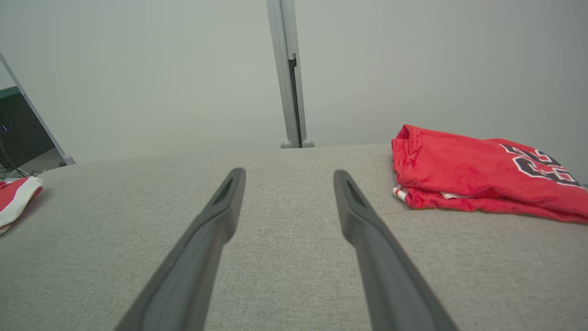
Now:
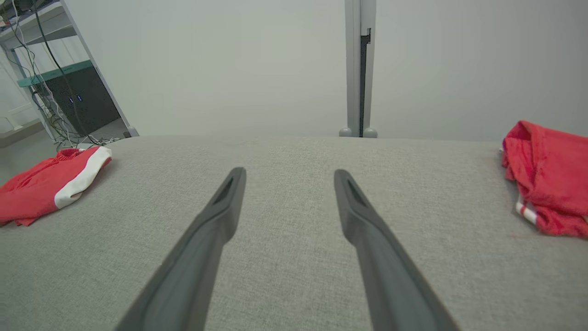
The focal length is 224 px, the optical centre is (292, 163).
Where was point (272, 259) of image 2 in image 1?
hidden
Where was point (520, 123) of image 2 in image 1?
[404, 126]
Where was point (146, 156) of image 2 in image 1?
[80, 183]
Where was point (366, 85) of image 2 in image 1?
[299, 102]
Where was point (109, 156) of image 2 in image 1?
[40, 185]
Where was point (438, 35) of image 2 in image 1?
[350, 58]
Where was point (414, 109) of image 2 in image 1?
[341, 121]
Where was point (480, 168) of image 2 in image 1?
[376, 164]
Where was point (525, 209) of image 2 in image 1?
[399, 192]
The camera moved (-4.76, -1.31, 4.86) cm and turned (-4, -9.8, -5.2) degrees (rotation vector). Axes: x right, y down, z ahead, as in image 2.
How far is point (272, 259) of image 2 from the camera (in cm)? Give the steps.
Match in image 1: hidden, so can't triangulate
Estimated depth ≈ 20.4 cm
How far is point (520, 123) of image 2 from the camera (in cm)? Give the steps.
Match in image 1: (404, 126)
Lens distortion: too large to triangulate
Estimated depth ≈ 28.1 cm
